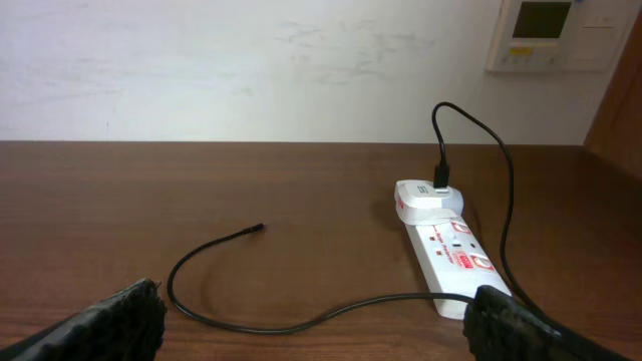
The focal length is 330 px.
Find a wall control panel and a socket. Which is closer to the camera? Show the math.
Wall control panel: pixel (552, 36), depth ≈ 54.3 cm
Socket: pixel (447, 241), depth ≈ 33.9 cm
Compare the depths: 33.9 < 54.3
Closer: socket
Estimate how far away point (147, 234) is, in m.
0.383
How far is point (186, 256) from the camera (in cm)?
34.9
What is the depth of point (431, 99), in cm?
59.8
